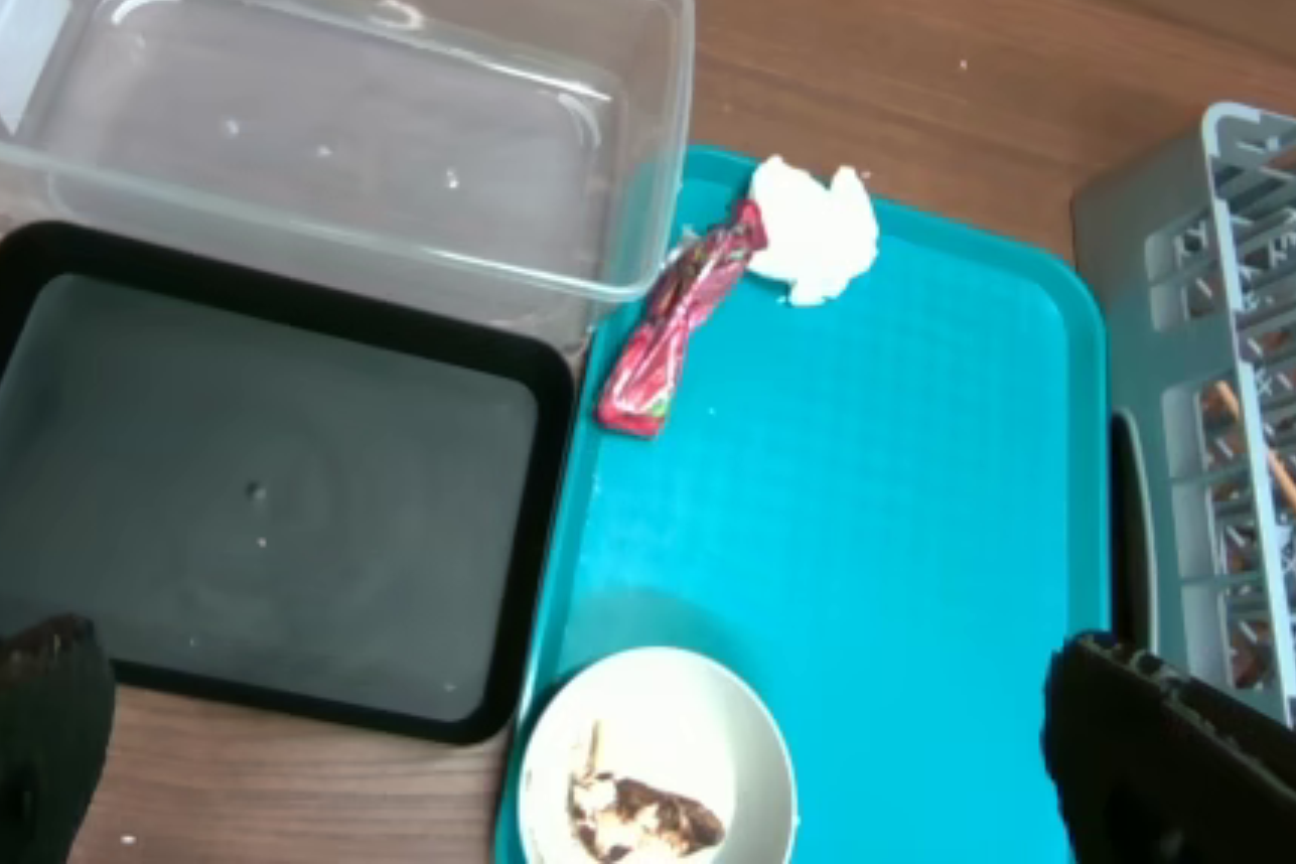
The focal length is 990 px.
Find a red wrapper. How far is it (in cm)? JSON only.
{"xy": [696, 279], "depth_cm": 51.1}
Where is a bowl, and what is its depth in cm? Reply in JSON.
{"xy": [657, 711], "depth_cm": 44.5}
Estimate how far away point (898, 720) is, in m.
0.489
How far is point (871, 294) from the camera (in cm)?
57.4
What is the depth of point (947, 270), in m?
0.592
